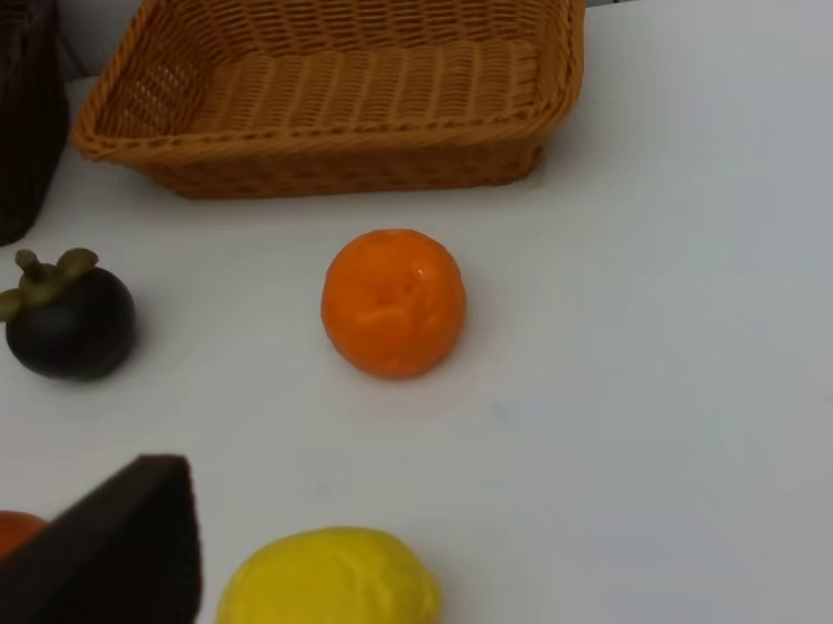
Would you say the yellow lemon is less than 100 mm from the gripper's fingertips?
No.

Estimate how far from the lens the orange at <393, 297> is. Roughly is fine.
In this image, the depth of the orange at <393, 297> is roughly 445 mm.

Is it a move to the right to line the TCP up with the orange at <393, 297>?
No.

